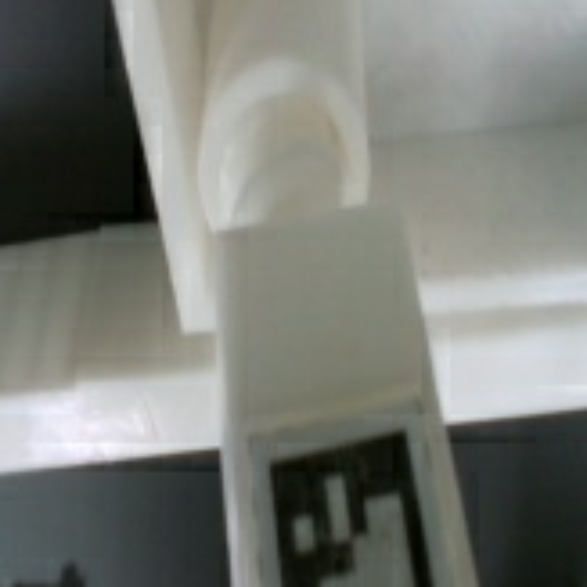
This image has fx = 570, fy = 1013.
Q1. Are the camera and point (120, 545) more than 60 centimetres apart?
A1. no

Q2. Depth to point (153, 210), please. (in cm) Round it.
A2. 16 centimetres

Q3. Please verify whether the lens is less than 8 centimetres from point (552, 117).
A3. no

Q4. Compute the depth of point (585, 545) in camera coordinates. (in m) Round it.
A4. 0.25 metres

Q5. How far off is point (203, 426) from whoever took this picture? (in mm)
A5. 151 millimetres

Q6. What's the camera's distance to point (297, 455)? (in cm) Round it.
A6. 8 centimetres

